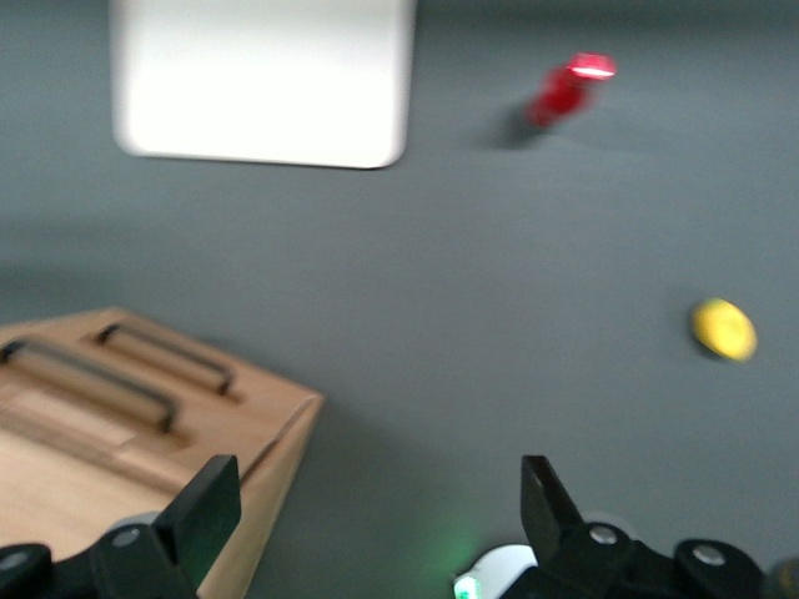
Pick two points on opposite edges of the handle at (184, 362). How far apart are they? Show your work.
Real span ≈ 17.7 cm
Edges: (103, 329), (231, 382)
Apparent span = sqrt((231 - 103)^2 + (382 - 329)^2) = 139 px
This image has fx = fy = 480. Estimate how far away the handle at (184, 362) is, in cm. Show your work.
Depth = focal length * real span / apparent span = 480 * 17.7 / 139 = 61.1 cm
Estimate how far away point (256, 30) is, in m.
0.641
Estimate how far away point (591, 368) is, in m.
0.687
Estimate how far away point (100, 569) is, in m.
0.091
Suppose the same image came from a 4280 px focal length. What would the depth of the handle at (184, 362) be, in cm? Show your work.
Depth = focal length * real span / apparent span = 4280 * 17.7 / 139 = 545.0 cm
